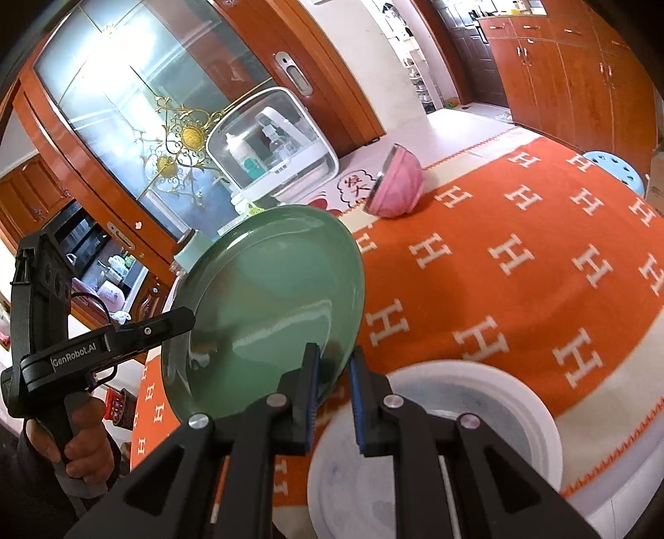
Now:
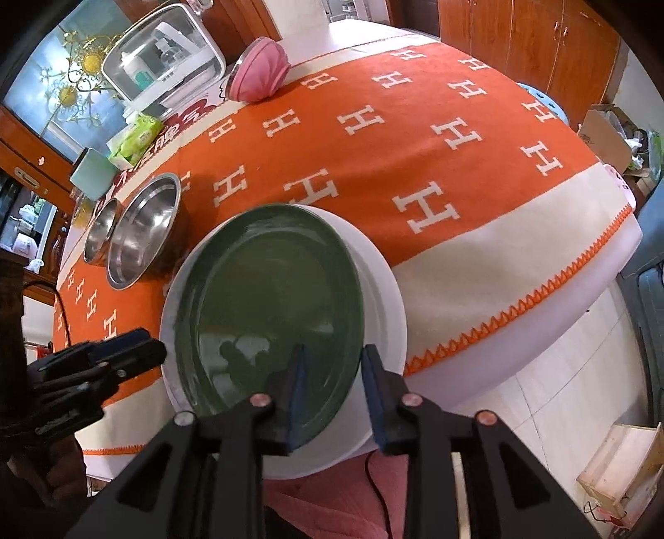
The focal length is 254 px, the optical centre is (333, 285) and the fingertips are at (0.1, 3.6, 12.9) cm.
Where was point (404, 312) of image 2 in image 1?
[563, 462]
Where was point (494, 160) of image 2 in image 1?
[623, 293]
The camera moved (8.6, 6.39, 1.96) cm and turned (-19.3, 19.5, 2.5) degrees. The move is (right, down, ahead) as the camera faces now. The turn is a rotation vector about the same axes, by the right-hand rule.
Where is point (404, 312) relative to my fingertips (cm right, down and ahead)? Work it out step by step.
Match in image 1: (563, 462)
Lens distortion: too large to triangulate
Depth by eye ≈ 16.6 cm
Right of the camera ≈ 4.8 cm
Down from the camera ≈ 1.8 cm
Offset = (right, down, depth) - fingertips = (4.8, 1.8, 16.6) - (0.1, 3.6, 12.9) = (4.7, -1.8, 3.7) cm
Is that point where the fingertips would close? no
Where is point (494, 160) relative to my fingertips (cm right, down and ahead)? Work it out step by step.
Match in image 1: (623, 293)
Lens distortion: too large to triangulate
Depth by eye ≈ 19.7 cm
Right of the camera ≈ 16.5 cm
Down from the camera ≈ -12.8 cm
Offset = (right, down, depth) - fingertips = (16.5, -12.8, 19.7) - (0.1, 3.6, 12.9) = (16.4, -16.4, 6.8) cm
Is that point where the fingertips would close? no
